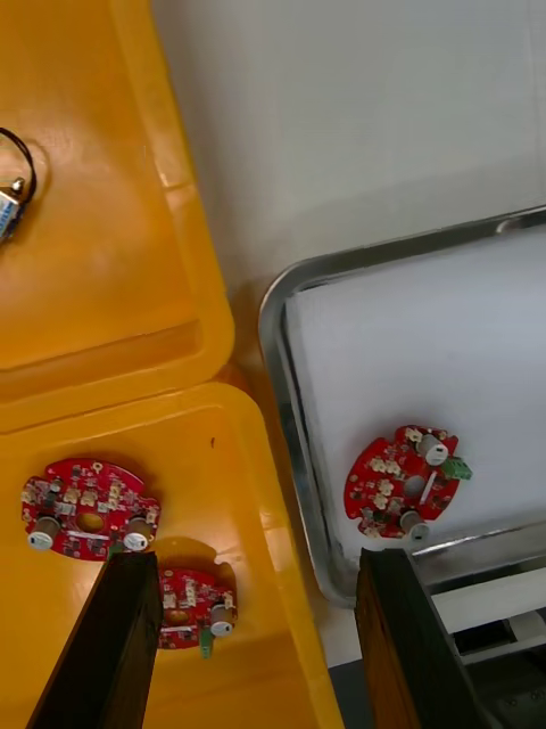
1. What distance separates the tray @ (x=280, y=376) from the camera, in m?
0.273 metres
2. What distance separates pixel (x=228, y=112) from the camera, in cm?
25.6 centimetres
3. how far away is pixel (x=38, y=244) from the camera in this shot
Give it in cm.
26.5 centimetres
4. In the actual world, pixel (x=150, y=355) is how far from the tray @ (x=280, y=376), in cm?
7.9 centimetres
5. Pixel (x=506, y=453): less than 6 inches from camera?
nope
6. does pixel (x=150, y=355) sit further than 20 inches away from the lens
nope
